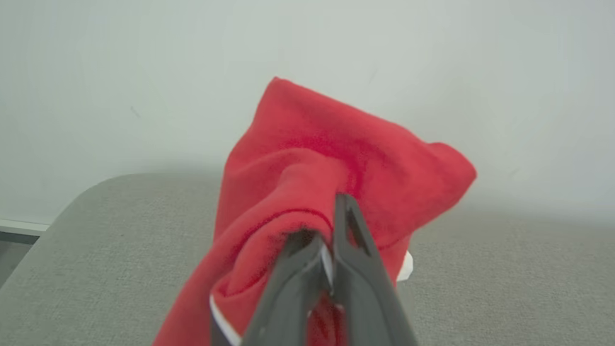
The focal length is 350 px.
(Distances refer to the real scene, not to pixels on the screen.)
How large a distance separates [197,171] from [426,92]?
352 mm

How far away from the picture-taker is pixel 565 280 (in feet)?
1.133

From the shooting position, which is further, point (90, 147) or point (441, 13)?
point (90, 147)

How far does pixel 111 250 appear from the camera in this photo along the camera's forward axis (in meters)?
0.350

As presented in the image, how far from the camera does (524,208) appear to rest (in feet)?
1.705

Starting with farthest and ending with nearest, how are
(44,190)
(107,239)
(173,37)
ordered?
(44,190), (173,37), (107,239)

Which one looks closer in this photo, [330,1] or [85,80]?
[330,1]

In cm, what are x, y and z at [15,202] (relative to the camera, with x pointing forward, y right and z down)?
(65.4, -54.9, 5.5)

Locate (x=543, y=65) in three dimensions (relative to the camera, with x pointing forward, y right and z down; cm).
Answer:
(36.9, 26.4, -12.1)

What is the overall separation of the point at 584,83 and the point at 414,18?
21.7 centimetres

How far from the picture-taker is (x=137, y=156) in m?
0.537

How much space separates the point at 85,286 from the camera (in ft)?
1.051

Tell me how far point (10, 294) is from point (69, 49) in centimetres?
29.0

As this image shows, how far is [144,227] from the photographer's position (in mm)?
371

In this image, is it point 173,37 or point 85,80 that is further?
point 85,80

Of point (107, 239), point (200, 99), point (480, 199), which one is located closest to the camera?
point (107, 239)

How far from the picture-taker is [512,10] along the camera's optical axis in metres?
0.336

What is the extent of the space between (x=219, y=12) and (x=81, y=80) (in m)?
0.222

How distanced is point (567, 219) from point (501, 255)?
0.860ft

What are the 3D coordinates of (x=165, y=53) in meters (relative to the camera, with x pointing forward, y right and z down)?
(0.417, -0.170, -0.144)

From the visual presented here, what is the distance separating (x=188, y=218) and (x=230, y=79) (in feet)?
0.575

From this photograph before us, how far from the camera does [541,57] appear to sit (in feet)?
1.191

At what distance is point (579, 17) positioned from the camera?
331mm
